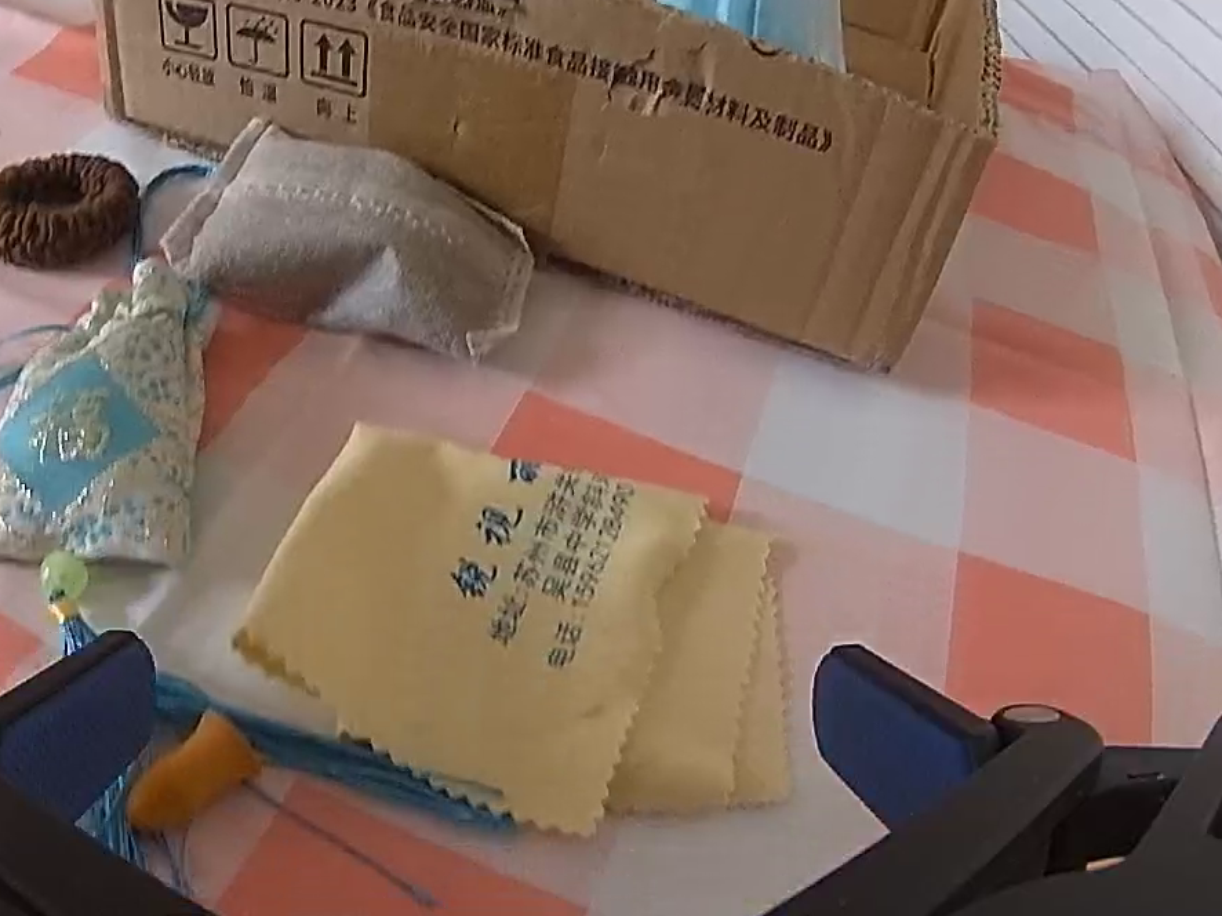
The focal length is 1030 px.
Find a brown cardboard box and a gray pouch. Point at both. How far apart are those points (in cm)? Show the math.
Brown cardboard box: pixel (679, 157), depth ~ 24.1 cm
Gray pouch: pixel (297, 232), depth ~ 24.2 cm
Gap in the image plane ~ 9.4 cm
Depth gap = 24.2 - 24.1 = 0.1 cm
Total distance = sqrt(gap in the image plane**2 + depth gap**2) = sqrt(9.4**2 + 0.1**2) = 9.4 cm
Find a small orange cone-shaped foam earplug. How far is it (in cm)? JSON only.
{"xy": [213, 762], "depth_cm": 16.2}
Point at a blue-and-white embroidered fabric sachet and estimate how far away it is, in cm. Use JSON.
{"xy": [90, 462], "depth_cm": 19.2}
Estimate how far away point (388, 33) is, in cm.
25.0
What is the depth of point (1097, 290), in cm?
31.8
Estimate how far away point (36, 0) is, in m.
0.362
